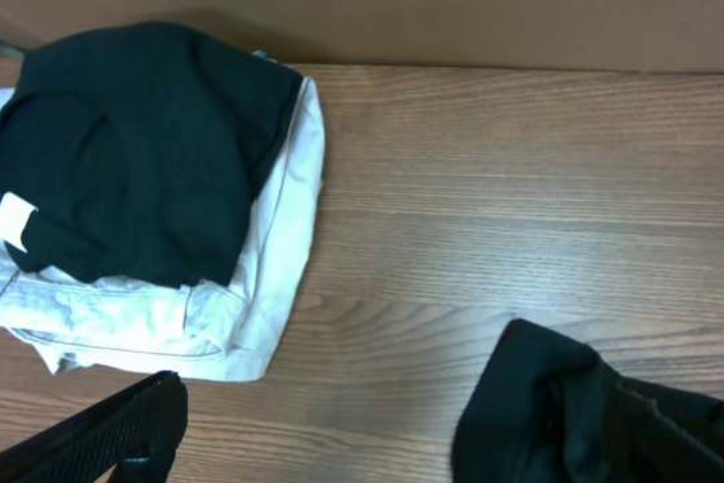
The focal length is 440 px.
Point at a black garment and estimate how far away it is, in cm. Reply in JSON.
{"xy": [134, 141], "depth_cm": 30.0}
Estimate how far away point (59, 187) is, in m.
0.30
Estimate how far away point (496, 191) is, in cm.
44.0
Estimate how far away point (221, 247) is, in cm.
30.2
